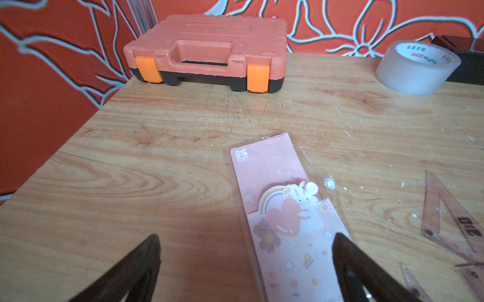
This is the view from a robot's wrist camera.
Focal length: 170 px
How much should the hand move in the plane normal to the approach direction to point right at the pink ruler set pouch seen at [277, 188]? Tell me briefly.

Move the gripper 34 millimetres right and 26 millimetres down.

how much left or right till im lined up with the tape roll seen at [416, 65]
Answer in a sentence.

To line the gripper up with the tape roll seen at [416, 65], it needs to move 265 millimetres right.

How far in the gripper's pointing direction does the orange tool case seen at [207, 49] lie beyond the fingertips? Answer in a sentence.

The fingertips would come level with the orange tool case seen at [207, 49] after a forward move of 268 millimetres.

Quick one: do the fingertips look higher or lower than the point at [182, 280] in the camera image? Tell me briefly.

The fingertips are higher in the camera image.

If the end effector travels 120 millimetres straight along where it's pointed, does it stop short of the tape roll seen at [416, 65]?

yes

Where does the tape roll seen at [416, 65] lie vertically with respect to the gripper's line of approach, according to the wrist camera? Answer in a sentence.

The up/down move of the end effector in its own frame that lines it up with the tape roll seen at [416, 65] is 74 millimetres up.

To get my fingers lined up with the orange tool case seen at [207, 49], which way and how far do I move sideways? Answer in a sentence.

Seen from the wrist camera, the orange tool case seen at [207, 49] is offset from the fingertips by 65 millimetres left.

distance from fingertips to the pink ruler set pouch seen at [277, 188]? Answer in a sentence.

The pink ruler set pouch seen at [277, 188] sits 86 millimetres from the gripper's fingertips.

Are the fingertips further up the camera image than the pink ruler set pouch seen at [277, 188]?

No.

